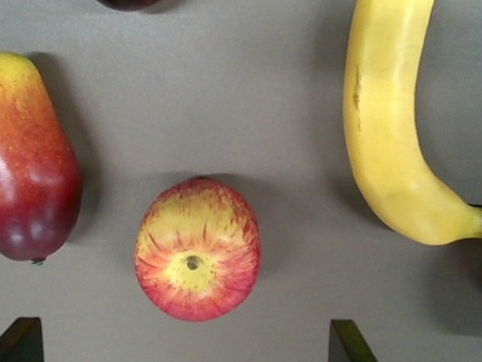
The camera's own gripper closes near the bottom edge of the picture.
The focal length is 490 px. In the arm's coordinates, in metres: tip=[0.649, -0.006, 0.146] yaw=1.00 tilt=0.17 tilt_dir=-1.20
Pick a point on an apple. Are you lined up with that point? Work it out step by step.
Apple: at (196, 253)
Spot straight below the gripper: (212, 245)
Offset right in the image ≈ -0.010 m
Offset up in the image ≈ -0.005 m
Image right, in the arm's axes = (cos(yaw), sin(yaw)) = (cos(1.00), sin(1.00)) = (0.540, 0.841)
Image up, in the arm's axes = (-sin(yaw), cos(yaw)) = (-0.841, 0.540)
Move = offset right · image right + offset up · image up = -0.010 · (0.540, 0.841) + (-0.005) · (-0.841, 0.540) = (-0.001, -0.011) m
Target = tip + move = (0.649, -0.006) + (-0.001, -0.011) = (0.648, -0.017) m
Length of the move = √((-0.001)² + (-0.011)²) = 0.011 m
Lined up (within 0.02 m)? 0.011 < 0.02, so yes
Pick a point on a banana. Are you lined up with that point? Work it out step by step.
Banana: at (414, 202)
Spot straight below the gripper: (212, 245)
Offset right in the image ≈ 0.105 m
Offset up in the image ≈ 0.015 m
Image right, in the arm's axes = (cos(yaw), sin(yaw)) = (cos(1.00), sin(1.00)) = (0.540, 0.841)
Image up, in the arm's axes = (-sin(yaw), cos(yaw)) = (-0.841, 0.540)
Move = offset right · image right + offset up · image up = 0.105 · (0.540, 0.841) + 0.015 · (-0.841, 0.540) = (0.044, 0.096) m
Target = tip + move = (0.649, -0.006) + (0.044, 0.096) = (0.693, 0.090) m
Length of the move = √(0.044² + 0.096²) = 0.106 m
Lined up (within 0.02 m)? 0.106 ≥ 0.02, so no
